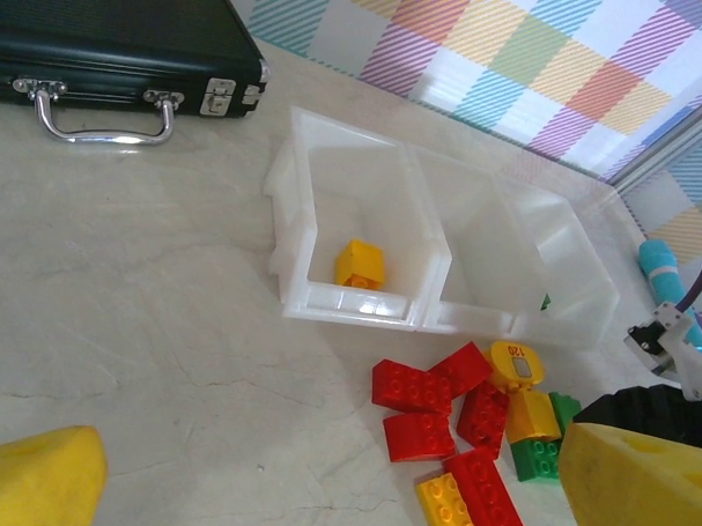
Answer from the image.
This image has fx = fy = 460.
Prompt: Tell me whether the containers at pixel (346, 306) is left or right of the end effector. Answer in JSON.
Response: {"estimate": "right"}

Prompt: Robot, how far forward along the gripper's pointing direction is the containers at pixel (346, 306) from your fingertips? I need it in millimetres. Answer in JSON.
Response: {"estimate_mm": 237}

